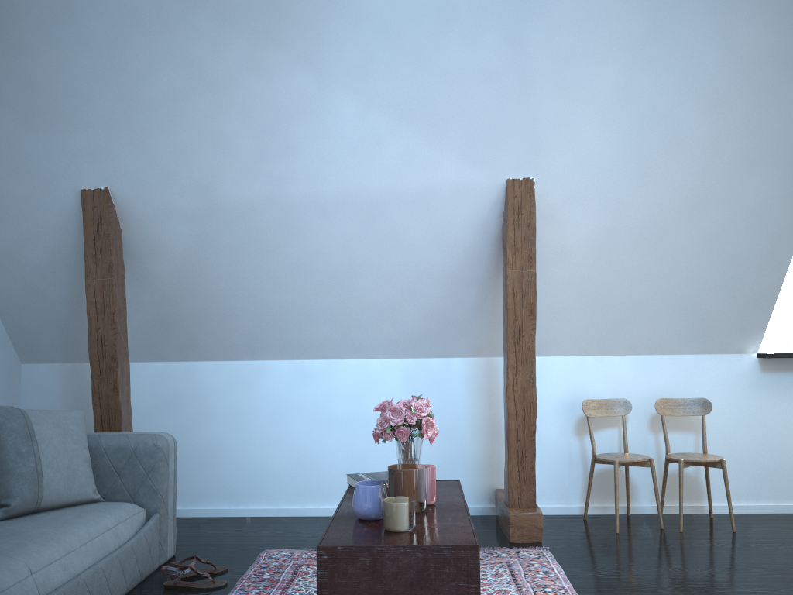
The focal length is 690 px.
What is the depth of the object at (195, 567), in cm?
310.1
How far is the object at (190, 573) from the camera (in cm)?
294.3
